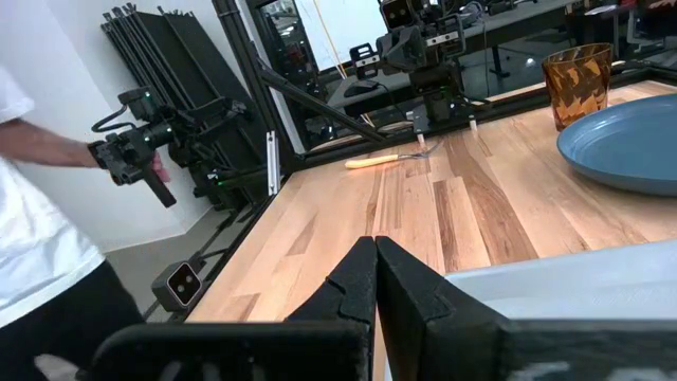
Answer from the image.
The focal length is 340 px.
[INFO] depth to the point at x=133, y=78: 286 centimeters
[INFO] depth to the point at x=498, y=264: 33 centimeters
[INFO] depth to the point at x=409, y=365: 7 centimeters
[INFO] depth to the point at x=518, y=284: 29 centimeters
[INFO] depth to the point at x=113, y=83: 271 centimeters
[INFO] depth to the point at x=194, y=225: 333 centimeters
